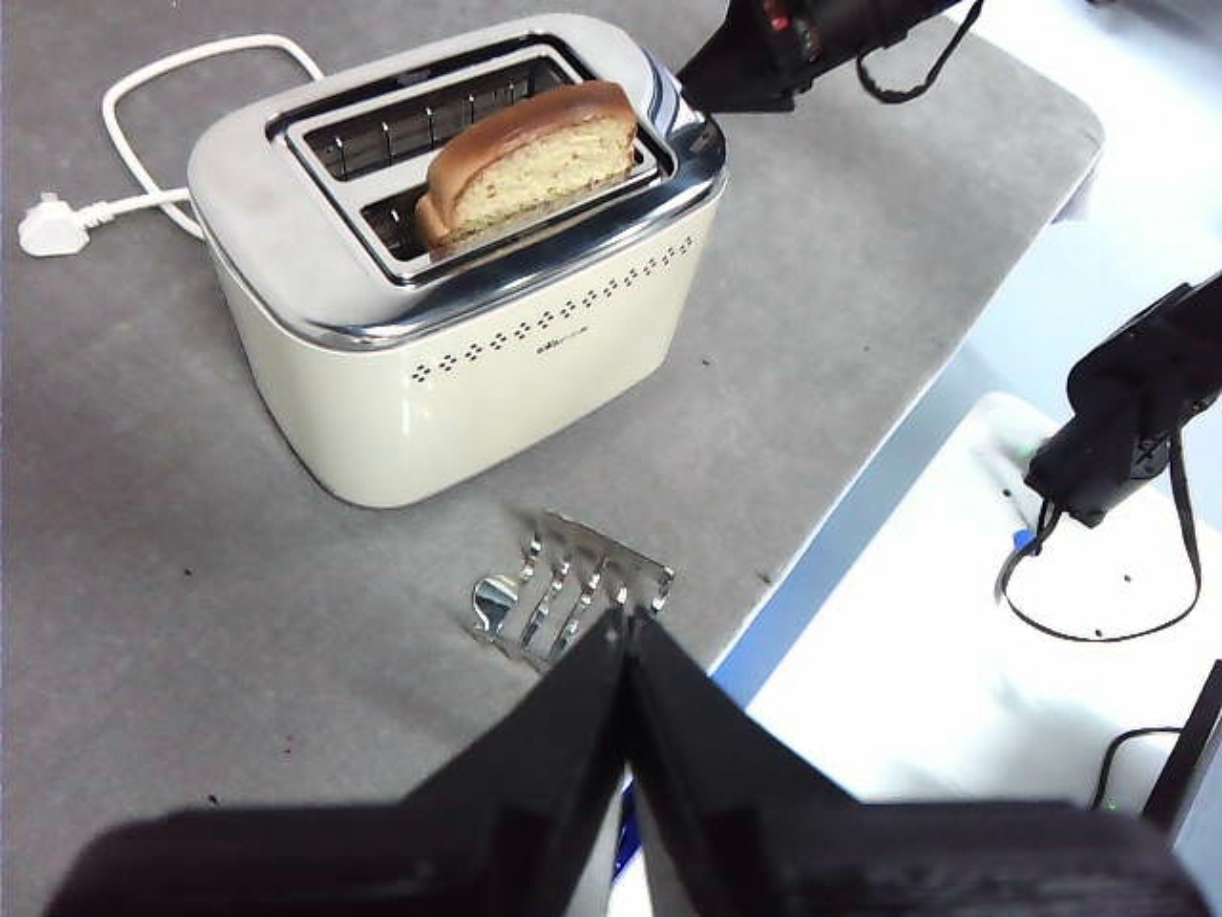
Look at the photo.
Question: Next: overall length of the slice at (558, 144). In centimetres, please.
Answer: 10.3 centimetres

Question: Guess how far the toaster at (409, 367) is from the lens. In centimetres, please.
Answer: 37.7 centimetres

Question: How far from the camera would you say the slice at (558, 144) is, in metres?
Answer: 0.377 metres

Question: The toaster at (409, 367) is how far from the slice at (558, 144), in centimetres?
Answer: 11.7 centimetres

